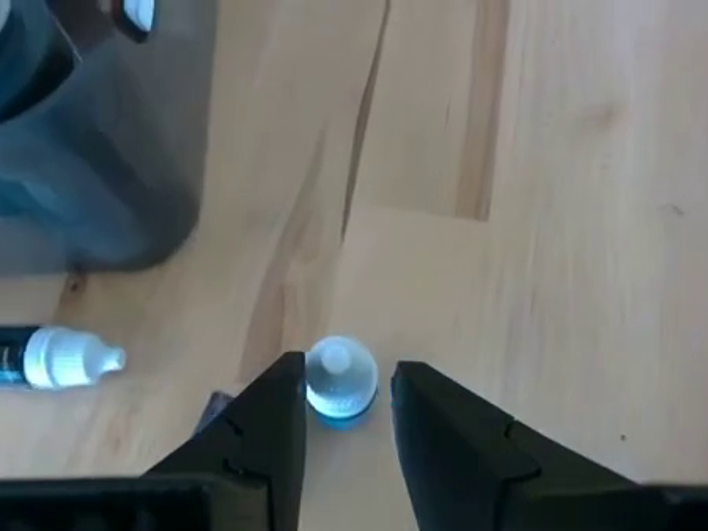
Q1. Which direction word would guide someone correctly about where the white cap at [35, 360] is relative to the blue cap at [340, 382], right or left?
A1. Left

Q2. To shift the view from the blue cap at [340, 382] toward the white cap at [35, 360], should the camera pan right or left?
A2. Left

